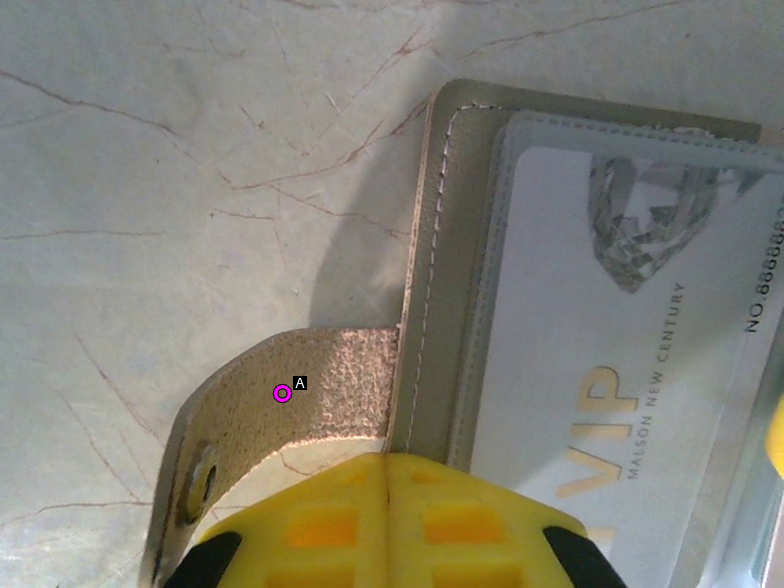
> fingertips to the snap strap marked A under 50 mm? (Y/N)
Y
